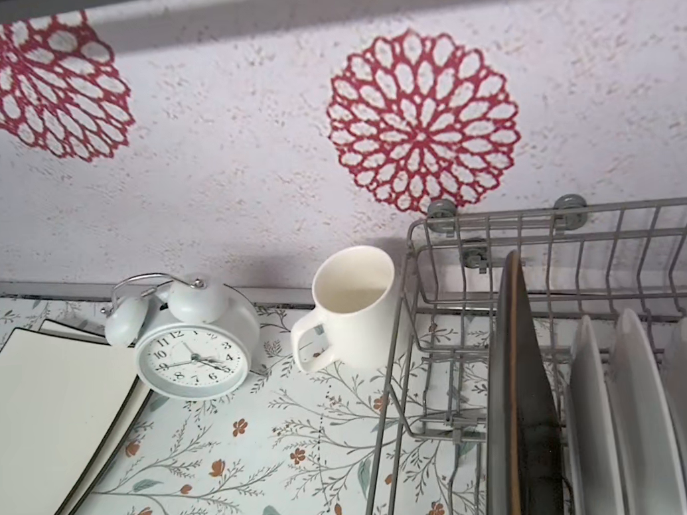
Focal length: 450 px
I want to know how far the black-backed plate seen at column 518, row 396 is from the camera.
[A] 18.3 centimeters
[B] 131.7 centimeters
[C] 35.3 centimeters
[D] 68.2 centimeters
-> [A] 18.3 centimeters
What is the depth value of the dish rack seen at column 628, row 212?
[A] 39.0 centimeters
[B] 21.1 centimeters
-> [A] 39.0 centimeters
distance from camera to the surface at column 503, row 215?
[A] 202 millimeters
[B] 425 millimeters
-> [B] 425 millimeters
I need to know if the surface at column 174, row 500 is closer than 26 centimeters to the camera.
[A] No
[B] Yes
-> [A] No
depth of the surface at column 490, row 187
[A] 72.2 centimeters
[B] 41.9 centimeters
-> [B] 41.9 centimeters
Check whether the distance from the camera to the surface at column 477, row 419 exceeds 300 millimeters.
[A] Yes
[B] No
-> [A] Yes
